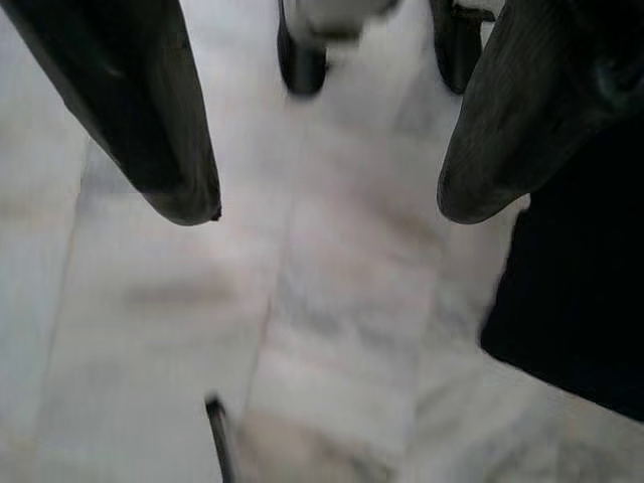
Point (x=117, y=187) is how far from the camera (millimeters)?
That's 578 mm.

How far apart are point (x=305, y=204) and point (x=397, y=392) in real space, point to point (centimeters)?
Around 35.9 cm.

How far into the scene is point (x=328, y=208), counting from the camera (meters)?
I'd estimate 0.627 m.

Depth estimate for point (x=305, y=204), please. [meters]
It's roughly 0.621 m from the lens.

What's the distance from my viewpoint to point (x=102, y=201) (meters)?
0.578 m.

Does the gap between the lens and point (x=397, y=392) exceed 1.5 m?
no

